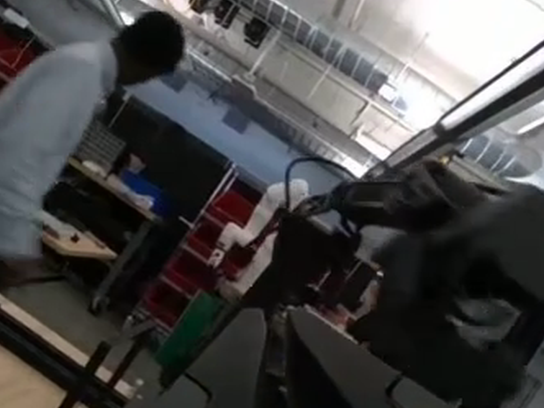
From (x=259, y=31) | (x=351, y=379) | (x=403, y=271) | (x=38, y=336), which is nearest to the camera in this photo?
(x=351, y=379)

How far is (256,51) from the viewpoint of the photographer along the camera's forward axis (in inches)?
180.72

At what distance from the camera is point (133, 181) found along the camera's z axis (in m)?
4.491

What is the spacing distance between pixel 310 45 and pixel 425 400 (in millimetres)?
4058

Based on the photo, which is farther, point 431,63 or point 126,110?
point 126,110

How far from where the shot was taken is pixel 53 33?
460.8cm

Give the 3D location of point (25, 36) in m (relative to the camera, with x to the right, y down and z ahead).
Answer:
(-2.093, -1.416, 4.446)

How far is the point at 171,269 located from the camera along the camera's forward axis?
429.5cm

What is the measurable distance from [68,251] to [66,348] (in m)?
1.350

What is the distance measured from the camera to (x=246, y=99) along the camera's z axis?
4.863 metres

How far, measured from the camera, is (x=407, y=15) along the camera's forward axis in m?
3.497

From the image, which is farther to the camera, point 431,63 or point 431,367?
point 431,63

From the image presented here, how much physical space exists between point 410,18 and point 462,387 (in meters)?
3.517

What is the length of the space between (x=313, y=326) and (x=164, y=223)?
14.413ft

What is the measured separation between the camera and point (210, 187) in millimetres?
4593

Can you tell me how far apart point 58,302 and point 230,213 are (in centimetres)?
157.4

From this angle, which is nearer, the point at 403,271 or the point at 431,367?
the point at 431,367

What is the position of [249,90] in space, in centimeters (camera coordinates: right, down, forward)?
(-20.2, -97.3, 469.7)

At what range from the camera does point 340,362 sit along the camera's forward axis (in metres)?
0.078

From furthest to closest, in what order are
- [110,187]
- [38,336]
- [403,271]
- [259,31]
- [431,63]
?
[259,31]
[110,187]
[431,63]
[38,336]
[403,271]

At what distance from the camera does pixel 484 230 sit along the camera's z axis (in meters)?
0.331

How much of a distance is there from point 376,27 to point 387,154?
1.152 m

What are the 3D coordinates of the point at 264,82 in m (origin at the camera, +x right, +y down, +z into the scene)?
(-0.075, -1.049, 4.734)
